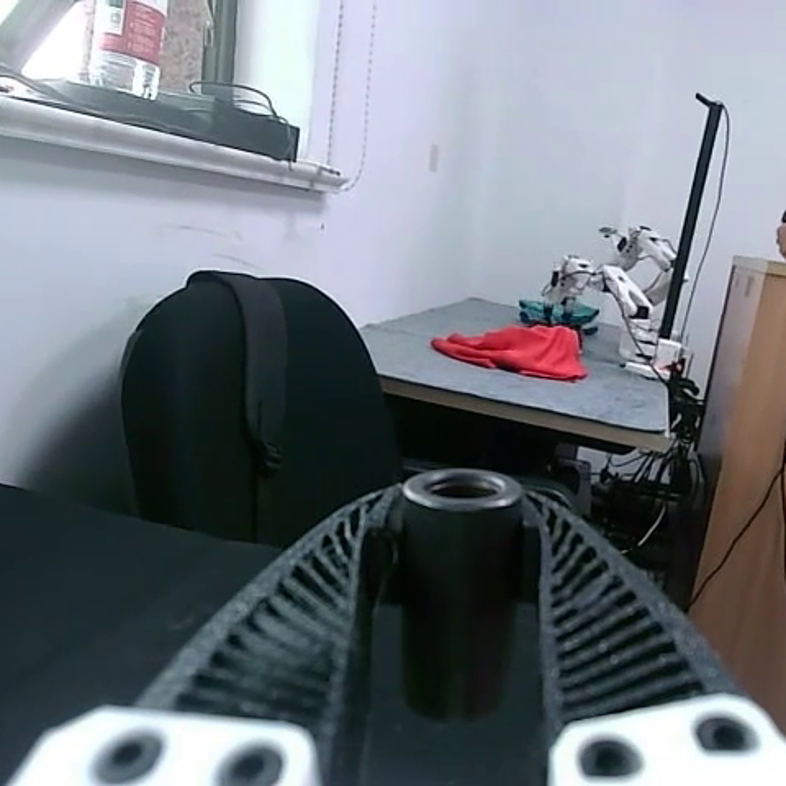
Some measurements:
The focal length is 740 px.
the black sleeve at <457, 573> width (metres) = 0.021
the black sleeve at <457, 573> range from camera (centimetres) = 12.1
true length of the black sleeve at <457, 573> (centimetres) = 4.3
